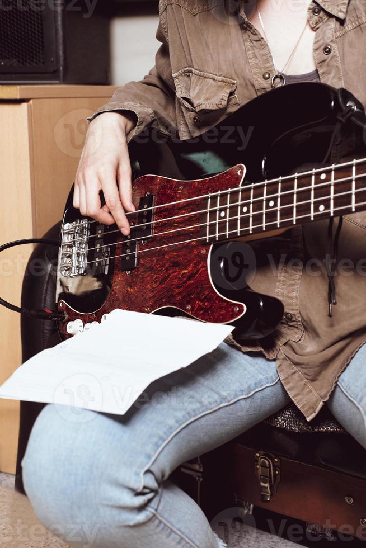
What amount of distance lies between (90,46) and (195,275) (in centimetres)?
90

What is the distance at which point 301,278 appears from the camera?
29.6 inches

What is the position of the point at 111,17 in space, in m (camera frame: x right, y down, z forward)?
(-0.21, -0.74, 1.57)

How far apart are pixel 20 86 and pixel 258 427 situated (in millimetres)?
833

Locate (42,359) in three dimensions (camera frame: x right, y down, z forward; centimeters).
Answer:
(-17, 11, 68)

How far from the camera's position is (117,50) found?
161cm

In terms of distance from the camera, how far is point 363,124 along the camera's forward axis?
2.16 feet

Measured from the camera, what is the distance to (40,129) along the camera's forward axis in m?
1.20

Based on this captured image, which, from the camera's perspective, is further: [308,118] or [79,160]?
[79,160]

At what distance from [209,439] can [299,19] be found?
605 mm

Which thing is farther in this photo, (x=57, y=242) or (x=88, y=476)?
(x=57, y=242)

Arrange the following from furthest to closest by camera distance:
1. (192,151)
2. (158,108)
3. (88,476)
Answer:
(158,108)
(192,151)
(88,476)

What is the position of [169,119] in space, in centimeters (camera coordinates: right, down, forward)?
(-3, -28, 100)

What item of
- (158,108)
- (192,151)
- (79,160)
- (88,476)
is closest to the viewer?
(88,476)

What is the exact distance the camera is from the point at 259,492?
3.00ft

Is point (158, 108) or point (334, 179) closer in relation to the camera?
point (334, 179)

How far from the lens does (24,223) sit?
48.2 inches

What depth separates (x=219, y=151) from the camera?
2.56ft

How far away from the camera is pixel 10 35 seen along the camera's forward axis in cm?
124

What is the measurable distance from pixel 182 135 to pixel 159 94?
0.40 ft

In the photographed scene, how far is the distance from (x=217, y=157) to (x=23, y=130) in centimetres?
58

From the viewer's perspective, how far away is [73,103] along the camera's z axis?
128cm

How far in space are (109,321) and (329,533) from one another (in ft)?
1.78
